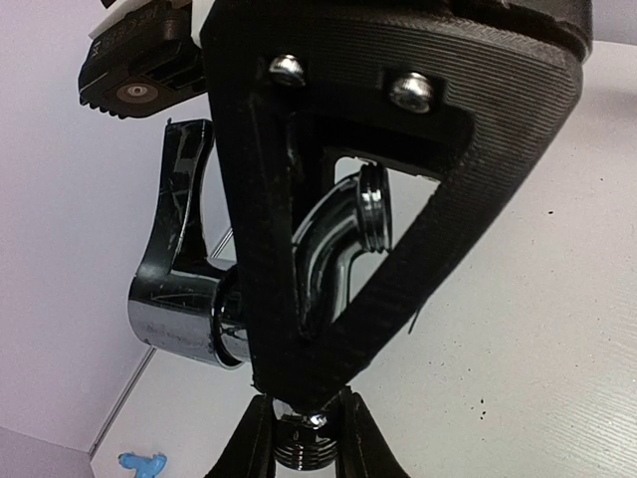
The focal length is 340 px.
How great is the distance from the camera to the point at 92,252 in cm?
46.3

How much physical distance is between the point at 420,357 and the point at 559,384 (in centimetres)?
13.9

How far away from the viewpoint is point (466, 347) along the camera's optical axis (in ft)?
0.94

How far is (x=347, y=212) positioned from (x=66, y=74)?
52.0cm

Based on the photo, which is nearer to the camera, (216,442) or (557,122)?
(557,122)

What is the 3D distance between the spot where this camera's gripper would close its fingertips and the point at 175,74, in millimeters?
112

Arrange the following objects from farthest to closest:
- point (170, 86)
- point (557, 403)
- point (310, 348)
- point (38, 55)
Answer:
point (38, 55) → point (557, 403) → point (170, 86) → point (310, 348)

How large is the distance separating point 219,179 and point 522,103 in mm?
583

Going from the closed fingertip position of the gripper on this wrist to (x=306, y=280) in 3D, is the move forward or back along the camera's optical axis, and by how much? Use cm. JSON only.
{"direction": "back", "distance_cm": 2.4}

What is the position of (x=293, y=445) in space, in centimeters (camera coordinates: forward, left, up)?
(7.7, 0.4, -5.5)

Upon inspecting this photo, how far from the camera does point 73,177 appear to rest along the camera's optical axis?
1.369ft

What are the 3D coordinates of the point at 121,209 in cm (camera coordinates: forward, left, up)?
(48.3, 30.0, 3.7)

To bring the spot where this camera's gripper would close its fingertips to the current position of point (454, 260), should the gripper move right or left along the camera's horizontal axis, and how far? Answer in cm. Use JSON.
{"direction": "right", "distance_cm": 2.3}

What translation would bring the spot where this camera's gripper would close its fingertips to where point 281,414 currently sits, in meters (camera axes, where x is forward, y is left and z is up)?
(-0.015, 0.008, 0.005)

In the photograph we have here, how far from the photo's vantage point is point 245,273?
0.07 metres

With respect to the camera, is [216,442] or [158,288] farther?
[216,442]

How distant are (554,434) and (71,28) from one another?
0.74m

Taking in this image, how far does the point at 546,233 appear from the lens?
0.965 ft

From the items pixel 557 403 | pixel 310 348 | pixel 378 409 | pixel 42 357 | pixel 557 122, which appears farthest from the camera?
pixel 42 357

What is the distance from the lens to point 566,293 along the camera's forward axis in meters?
0.25

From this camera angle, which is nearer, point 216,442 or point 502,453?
point 502,453

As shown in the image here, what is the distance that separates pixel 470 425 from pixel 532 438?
5.9 centimetres

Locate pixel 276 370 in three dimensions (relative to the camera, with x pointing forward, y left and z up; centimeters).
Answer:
(6.8, 0.7, -2.9)

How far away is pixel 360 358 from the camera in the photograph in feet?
0.20

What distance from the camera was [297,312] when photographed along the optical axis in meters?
0.07

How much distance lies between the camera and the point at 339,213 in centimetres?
6.7

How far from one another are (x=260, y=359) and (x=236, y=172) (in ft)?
0.13
